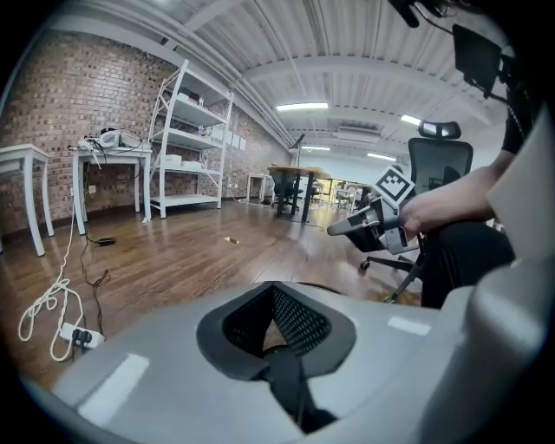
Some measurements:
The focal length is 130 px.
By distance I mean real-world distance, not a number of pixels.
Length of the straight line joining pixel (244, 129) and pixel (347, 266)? I get 3.6m.
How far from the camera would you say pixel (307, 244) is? The depth is 1.1m.
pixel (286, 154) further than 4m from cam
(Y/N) Y
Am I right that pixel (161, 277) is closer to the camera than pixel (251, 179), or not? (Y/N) Y
